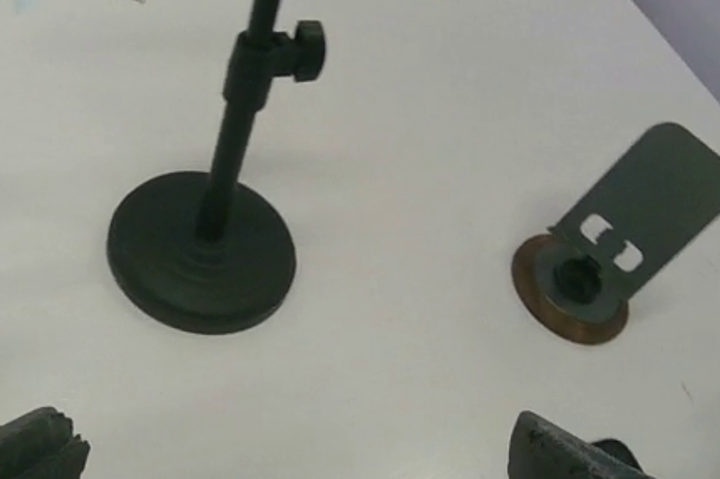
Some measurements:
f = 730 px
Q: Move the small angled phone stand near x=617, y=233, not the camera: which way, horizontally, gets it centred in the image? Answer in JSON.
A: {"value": "left"}
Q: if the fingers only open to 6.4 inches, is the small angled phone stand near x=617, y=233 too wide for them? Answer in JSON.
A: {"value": false}
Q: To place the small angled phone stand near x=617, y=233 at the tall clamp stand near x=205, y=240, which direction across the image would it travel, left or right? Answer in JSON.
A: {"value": "left"}
